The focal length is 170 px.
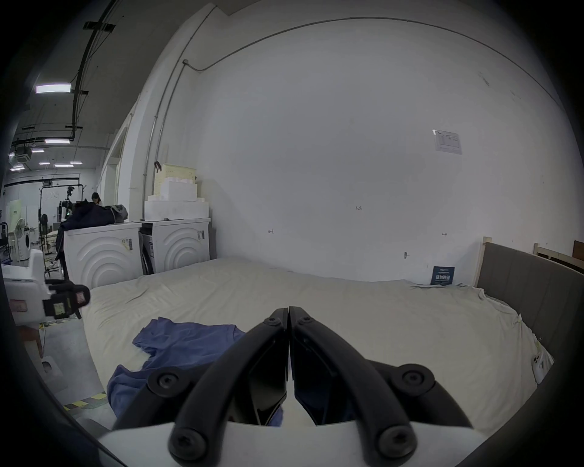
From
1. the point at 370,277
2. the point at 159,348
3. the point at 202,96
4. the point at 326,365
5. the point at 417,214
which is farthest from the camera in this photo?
the point at 202,96

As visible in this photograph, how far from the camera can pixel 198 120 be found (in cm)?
163.7

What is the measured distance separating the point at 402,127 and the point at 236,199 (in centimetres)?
143.1

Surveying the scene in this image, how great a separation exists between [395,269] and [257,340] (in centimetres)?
117.0

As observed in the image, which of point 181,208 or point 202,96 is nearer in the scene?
point 181,208

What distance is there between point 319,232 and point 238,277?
0.610 m

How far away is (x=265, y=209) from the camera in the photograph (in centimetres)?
134.4

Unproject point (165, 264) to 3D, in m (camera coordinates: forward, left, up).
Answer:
(1.041, 0.936, -0.228)

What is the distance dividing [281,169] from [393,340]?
1.251 metres

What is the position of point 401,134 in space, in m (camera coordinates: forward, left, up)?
(0.885, -0.727, 0.664)

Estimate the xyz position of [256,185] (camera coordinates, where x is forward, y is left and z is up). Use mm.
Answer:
(1359, 292, 396)

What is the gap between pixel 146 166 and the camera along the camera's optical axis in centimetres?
141.3

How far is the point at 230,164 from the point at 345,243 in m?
1.219

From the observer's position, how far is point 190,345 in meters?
0.395

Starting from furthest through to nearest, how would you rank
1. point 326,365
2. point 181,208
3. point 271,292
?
point 181,208
point 271,292
point 326,365

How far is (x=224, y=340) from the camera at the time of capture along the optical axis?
450mm

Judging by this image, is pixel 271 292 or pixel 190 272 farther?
pixel 190 272

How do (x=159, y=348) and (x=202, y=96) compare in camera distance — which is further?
(x=202, y=96)

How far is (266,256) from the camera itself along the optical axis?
136.9cm

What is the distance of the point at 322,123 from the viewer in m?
1.092

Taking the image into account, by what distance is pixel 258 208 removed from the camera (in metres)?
1.368

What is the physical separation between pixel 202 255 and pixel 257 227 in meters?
0.573

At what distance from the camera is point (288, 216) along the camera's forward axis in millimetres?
1266
